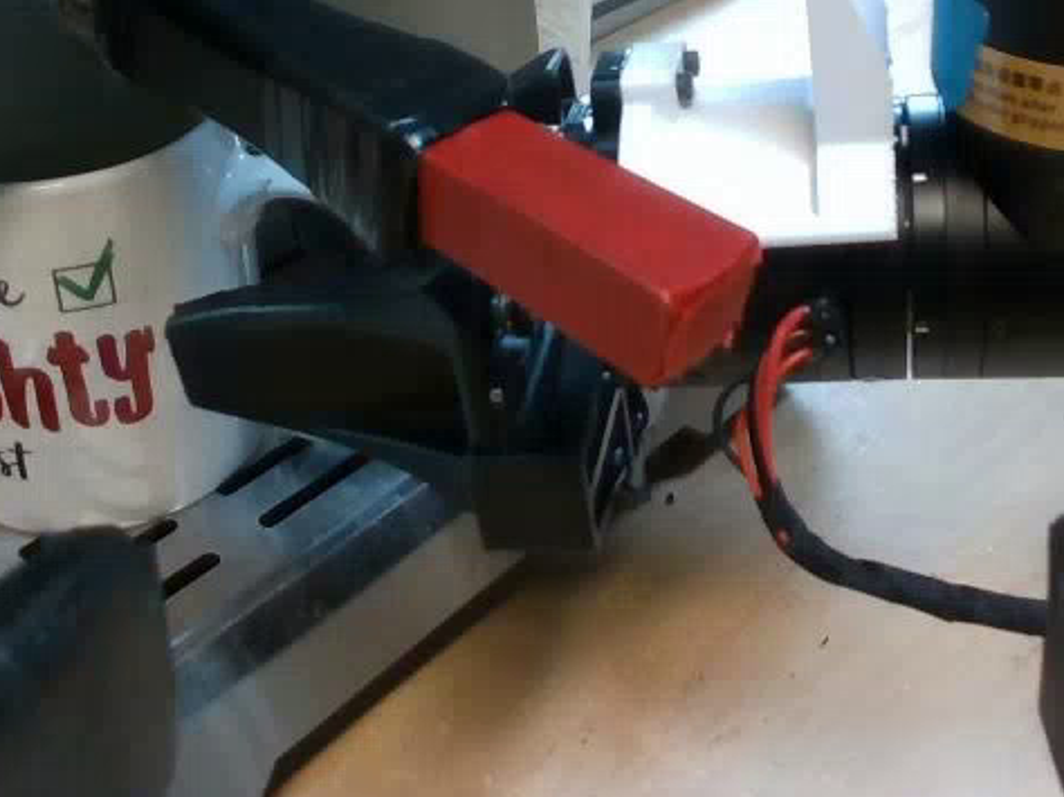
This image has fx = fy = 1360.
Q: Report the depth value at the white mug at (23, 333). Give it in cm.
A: Depth: 27.2 cm.
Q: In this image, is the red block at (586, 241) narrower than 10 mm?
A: No.
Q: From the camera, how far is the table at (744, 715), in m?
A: 0.350 m.
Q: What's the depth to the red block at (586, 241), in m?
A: 0.176 m, roughly.
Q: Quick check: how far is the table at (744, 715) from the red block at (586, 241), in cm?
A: Somewhere around 21.0 cm.
